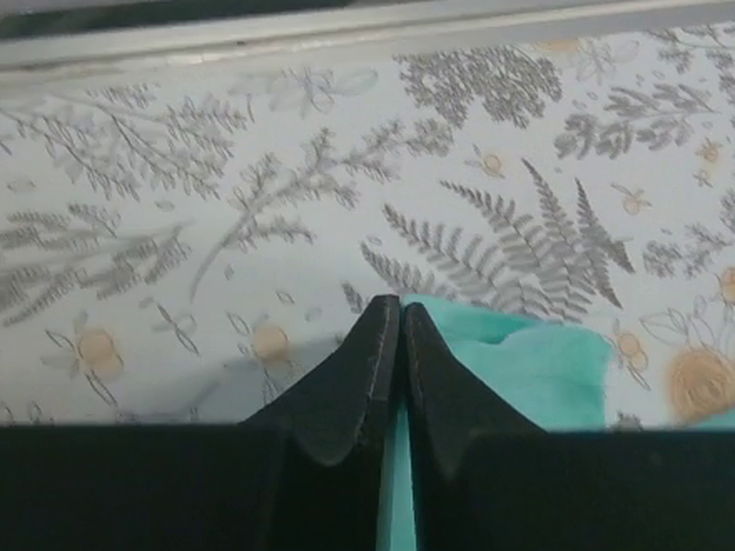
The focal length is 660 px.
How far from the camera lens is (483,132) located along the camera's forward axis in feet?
0.943

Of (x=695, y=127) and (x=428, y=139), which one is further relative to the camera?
(x=695, y=127)

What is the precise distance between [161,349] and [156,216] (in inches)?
1.90

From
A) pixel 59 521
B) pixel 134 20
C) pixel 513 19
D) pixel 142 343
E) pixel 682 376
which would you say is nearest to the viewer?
pixel 59 521

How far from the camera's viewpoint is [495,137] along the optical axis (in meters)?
0.289

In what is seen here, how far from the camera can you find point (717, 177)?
1.054ft

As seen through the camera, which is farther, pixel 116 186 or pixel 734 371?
pixel 734 371

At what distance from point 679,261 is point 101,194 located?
251 mm

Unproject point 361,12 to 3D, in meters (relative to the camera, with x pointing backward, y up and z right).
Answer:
(-0.290, 0.119, -0.003)

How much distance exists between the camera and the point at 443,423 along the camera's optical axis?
0.078 metres

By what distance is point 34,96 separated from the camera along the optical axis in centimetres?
23.8

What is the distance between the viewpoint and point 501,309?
270 millimetres

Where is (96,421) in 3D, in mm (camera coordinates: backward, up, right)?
(-220, -47, -88)

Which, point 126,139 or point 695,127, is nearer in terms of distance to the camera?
point 126,139

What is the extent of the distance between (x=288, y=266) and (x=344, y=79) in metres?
0.086

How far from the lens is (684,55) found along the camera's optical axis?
0.336m

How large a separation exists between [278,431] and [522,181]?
0.268 m

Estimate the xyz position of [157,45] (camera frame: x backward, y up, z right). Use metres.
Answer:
(-0.262, 0.092, -0.084)

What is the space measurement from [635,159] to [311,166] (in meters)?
0.160

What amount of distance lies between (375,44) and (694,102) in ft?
0.574

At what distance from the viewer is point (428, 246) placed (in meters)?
0.267

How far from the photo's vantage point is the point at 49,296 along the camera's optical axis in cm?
22.4

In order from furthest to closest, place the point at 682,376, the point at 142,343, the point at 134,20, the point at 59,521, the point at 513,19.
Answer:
the point at 513,19 > the point at 682,376 > the point at 134,20 > the point at 142,343 > the point at 59,521
